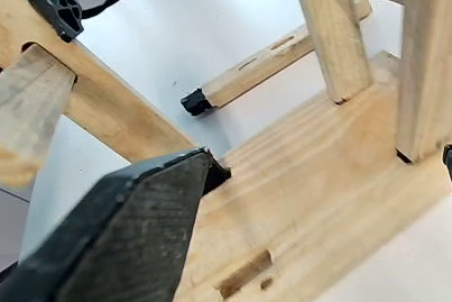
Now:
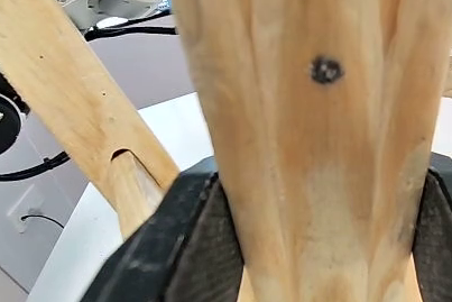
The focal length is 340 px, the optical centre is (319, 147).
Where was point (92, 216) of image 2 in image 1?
[61, 139]
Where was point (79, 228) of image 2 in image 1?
[52, 152]
